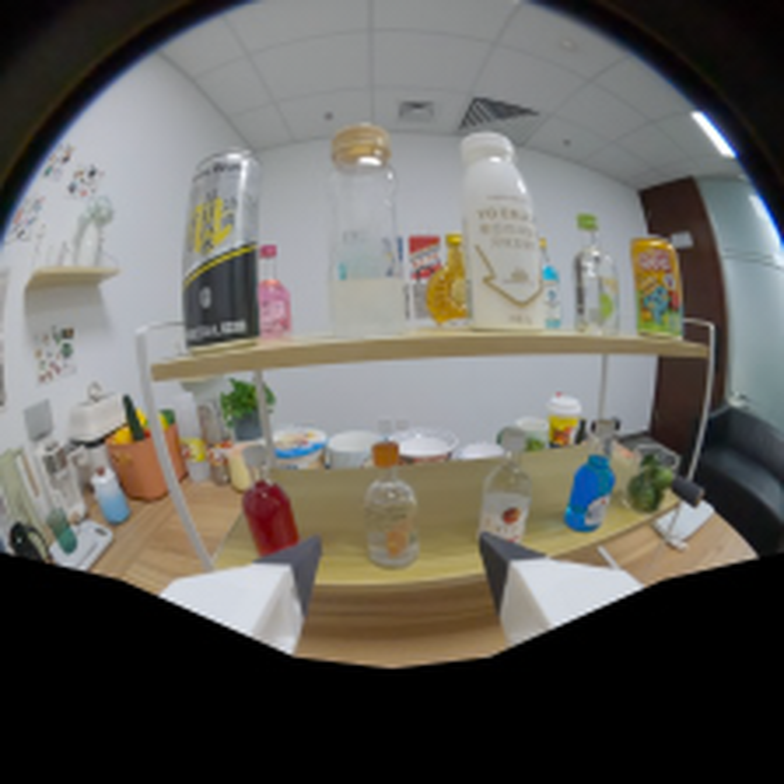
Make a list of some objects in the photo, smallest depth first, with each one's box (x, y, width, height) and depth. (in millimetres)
1. black and silver can: [182, 150, 77, 200], 145 mm
2. white milk bottle: [462, 133, 84, 196], 155 mm
3. clear glass bottle: [329, 122, 77, 218], 156 mm
4. clear glass bottle: [574, 214, 46, 122], 176 mm
5. clear glass bottle: [364, 441, 56, 126], 195 mm
6. red liquid bottle: [242, 466, 56, 90], 196 mm
7. clear glass bottle: [480, 427, 52, 115], 201 mm
8. blue bottle: [564, 420, 52, 112], 203 mm
9. clear glass bottle: [539, 238, 21, 91], 262 mm
10. pink bottle: [259, 245, 31, 91], 268 mm
11. clear glass bottle: [427, 234, 42, 92], 276 mm
12. two-tier wooden shelf rack: [136, 326, 578, 262], 304 mm
13. white bowl: [388, 427, 70, 39], 625 mm
14. white bowl: [326, 430, 56, 39], 649 mm
15. white bowl: [455, 441, 49, 21], 665 mm
16. green potted plant: [220, 378, 56, 63], 1289 mm

